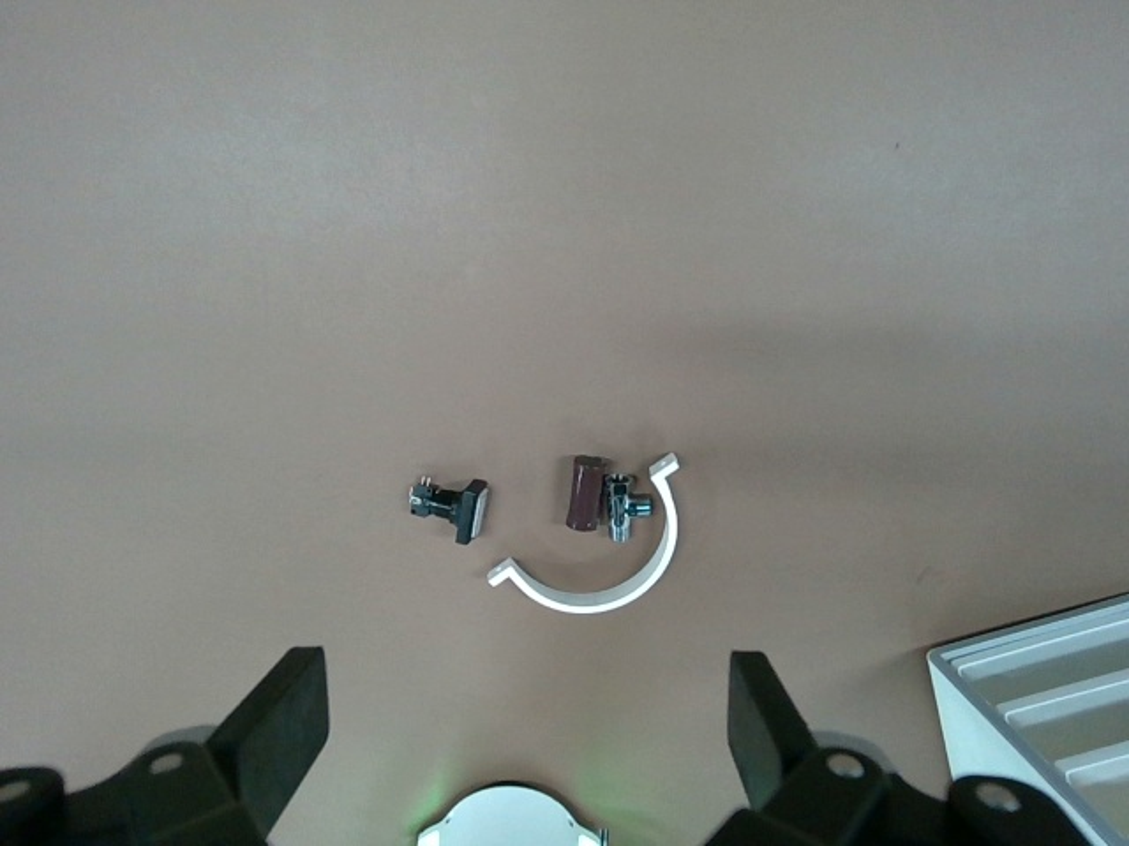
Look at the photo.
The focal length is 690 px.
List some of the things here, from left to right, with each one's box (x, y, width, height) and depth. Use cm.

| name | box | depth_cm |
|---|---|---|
| black metal fitting | [409, 476, 80, 69] | 58.2 |
| dark brown cylinder | [566, 455, 43, 77] | 58.3 |
| black metal fitting | [605, 474, 48, 69] | 59.5 |
| white slatted plastic tray | [928, 596, 201, 250] | 56.8 |

